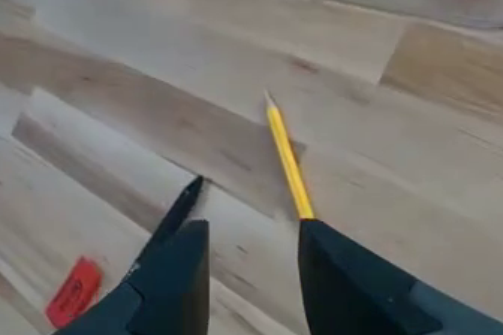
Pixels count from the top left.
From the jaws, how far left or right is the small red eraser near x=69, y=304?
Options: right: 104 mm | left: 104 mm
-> left: 104 mm
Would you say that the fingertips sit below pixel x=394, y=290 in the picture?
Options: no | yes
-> no
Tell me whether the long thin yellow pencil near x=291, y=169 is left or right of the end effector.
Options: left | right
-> right
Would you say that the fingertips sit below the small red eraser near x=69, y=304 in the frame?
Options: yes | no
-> no
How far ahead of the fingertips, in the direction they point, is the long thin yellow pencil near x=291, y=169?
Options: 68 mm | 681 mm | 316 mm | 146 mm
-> 146 mm
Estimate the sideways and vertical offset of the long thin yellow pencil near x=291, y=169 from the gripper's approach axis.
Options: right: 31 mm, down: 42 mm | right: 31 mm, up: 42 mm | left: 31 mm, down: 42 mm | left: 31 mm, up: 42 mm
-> right: 31 mm, down: 42 mm
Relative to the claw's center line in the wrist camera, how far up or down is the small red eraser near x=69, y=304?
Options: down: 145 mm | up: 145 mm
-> down: 145 mm
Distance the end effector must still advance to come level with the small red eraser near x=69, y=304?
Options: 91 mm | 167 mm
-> 167 mm
